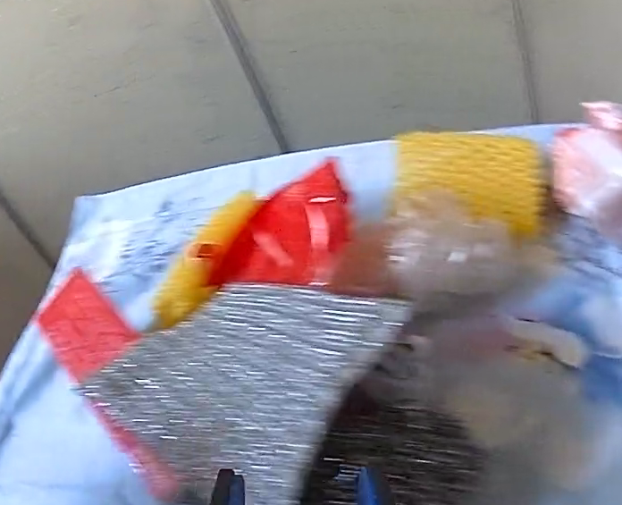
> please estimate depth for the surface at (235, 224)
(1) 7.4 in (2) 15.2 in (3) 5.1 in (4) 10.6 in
4
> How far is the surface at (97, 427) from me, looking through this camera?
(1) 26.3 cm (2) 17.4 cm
1
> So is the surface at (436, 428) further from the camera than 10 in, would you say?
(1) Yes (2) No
2
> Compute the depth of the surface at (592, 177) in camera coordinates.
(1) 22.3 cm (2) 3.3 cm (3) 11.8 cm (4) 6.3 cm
1
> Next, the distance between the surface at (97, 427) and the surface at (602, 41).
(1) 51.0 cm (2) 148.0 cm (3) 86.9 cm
3
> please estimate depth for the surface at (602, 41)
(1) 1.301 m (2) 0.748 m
2
